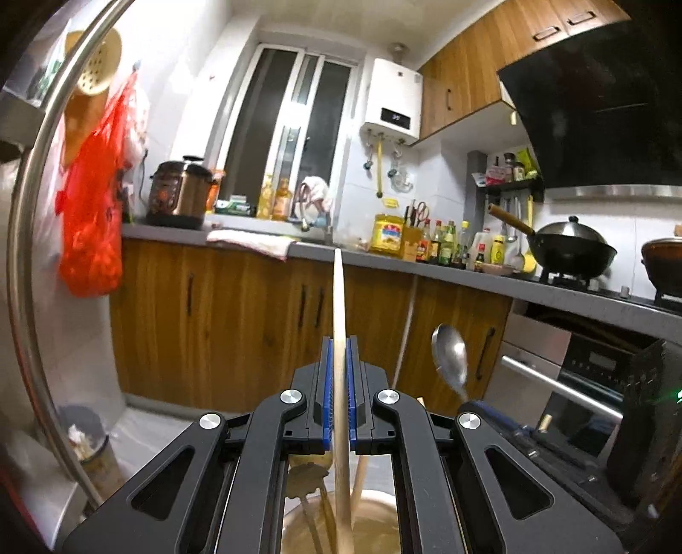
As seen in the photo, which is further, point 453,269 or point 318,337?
point 318,337

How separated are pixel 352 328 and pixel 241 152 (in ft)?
4.112

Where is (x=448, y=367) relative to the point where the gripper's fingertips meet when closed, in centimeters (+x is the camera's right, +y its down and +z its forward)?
(7.6, 2.6, 3.8)

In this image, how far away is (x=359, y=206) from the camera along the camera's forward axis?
1483mm

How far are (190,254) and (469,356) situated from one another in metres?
0.947

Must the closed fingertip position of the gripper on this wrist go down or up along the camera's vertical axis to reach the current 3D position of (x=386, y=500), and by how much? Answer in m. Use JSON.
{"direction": "down", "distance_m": 0.089}

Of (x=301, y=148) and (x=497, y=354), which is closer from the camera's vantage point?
(x=497, y=354)

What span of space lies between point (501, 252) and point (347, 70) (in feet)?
5.470

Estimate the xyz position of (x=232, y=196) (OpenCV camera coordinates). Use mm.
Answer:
(-645, -504, 1401)

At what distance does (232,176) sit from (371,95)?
3.175 ft

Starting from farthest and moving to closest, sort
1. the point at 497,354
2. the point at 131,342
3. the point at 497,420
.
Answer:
the point at 131,342
the point at 497,354
the point at 497,420

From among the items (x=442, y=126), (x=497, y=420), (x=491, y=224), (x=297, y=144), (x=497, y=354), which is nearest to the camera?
(x=497, y=420)

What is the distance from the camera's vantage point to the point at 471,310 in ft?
2.330

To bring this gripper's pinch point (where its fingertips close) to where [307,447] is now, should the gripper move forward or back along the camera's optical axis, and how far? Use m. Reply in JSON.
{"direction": "back", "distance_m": 0.066}

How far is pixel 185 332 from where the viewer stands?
816 millimetres

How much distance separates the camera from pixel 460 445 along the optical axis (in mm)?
56

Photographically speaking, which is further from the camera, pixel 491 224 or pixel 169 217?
pixel 491 224

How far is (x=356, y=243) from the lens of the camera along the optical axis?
1.355m

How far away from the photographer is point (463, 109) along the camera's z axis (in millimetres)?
977

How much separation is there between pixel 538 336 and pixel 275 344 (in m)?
0.828

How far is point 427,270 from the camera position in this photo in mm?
918

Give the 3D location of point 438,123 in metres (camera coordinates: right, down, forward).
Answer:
(0.536, -0.876, 1.190)

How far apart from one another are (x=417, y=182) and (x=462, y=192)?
299 millimetres

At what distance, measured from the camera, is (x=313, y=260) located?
35.74 inches

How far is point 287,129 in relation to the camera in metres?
1.469

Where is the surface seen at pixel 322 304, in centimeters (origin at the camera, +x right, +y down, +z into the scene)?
(-6.8, 8.1, 94.2)

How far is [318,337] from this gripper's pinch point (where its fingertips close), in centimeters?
84.8
